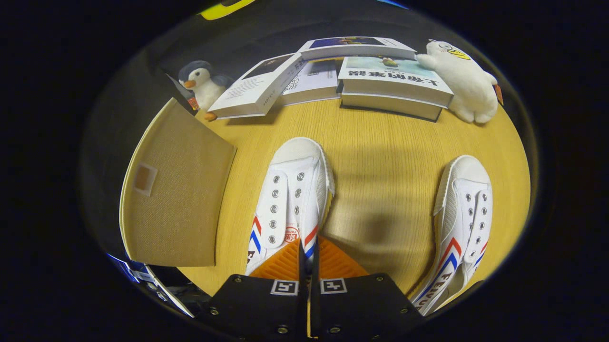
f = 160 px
[INFO] which nearer point <395, 251> vs point <440, 200>: point <440, 200>
[INFO] farther of point <426, 134> and point <416, 258>: point <426, 134>
[INFO] depth to point <228, 79>: 29.7 centimeters
[INFO] point-to-point distance point <228, 79>–point <395, 251>: 53.5 centimeters
[INFO] est. distance point <256, 171> to point <416, 258>: 27.3 centimeters
[INFO] point <272, 246>/point <256, 171> farther from lens: point <256, 171>
